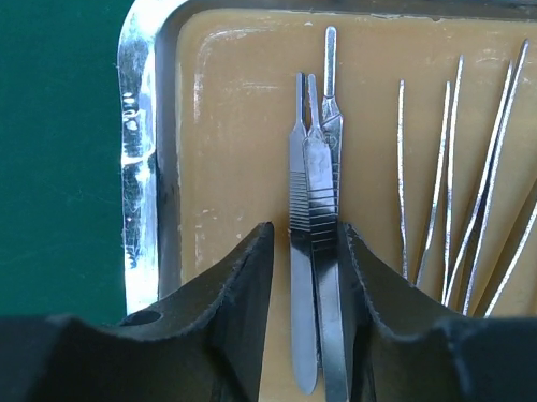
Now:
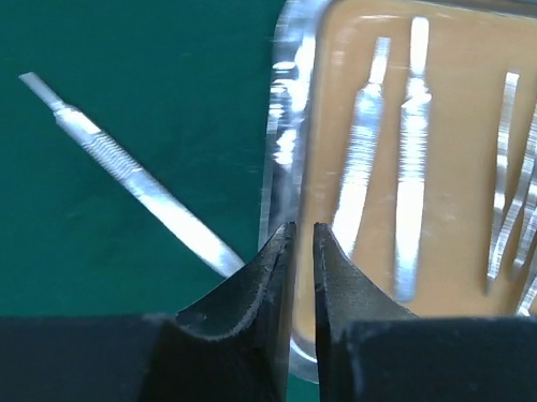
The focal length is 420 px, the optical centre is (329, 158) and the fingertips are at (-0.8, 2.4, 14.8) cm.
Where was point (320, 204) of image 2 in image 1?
[201, 245]
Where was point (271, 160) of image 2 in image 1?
[127, 200]
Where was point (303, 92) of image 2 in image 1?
[153, 122]
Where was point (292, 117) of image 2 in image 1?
[143, 150]
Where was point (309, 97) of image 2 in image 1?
[162, 126]
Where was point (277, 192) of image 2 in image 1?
[138, 233]
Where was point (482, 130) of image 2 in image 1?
[384, 157]
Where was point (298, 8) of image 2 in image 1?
[136, 30]
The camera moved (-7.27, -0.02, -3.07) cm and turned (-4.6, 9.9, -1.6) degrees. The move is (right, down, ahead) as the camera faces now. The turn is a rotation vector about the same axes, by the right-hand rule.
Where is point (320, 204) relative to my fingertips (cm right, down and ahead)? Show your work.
Same point in image 1: (201, 245)
Lens distortion: small
Without the rotation = (201, 245) rotated by (4.6, -9.9, 1.6) degrees = (117, 210)
Shift in x = 117 - 320 = -203 px
Pixels from centre = 117 - 329 = -212 px
Depth = (focal length * move right - pixels from centre * move ahead) / shift = (420 * (-7.27) - (-212) * (-3.07)) / (-203) = (-3053.4 - 650.84) / (-203) = -3704.24 / (-203) = 18.2 cm
Right of the camera = (x - centre x) * depth / focal length = (320 - 329) * 18.2 / 420 = -0.4 cm
Down from the camera = (y - centre y) * depth / focal length = (204 - 158) * 18.2 / 420 = 2.0 cm
Offset = (right, down, depth) - fingertips = (-0.4, 2.0, 18.2) - (-0.8, 2.4, 14.8) = (0.4, -0.4, 3.4) cm
Between the fingers? no
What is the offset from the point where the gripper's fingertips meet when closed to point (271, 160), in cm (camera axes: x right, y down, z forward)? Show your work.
Same point in image 1: (127, 200)
Lens distortion: small
Without the rotation = (127, 200) rotated by (4.6, -9.9, 1.6) degrees = (29, 161)
Shift in x = 29 - 271 = -242 px
Pixels from centre = 29 - 329 = -300 px
Depth = (focal length * move right - pixels from centre * move ahead) / shift = (420 * (-7.27) - (-300) * (-3.07)) / (-242) = (-3053.4 - 921) / (-242) = -3974.4 / (-242) = 16.4 cm
Right of the camera = (x - centre x) * depth / focal length = (271 - 329) * 16.4 / 420 = -2.3 cm
Down from the camera = (y - centre y) * depth / focal length = (160 - 158) * 16.4 / 420 = 0.1 cm
Offset = (right, down, depth) - fingertips = (-2.3, 0.1, 16.4) - (-0.8, 2.4, 14.8) = (-1.5, -2.3, 1.6) cm
Between the fingers? no
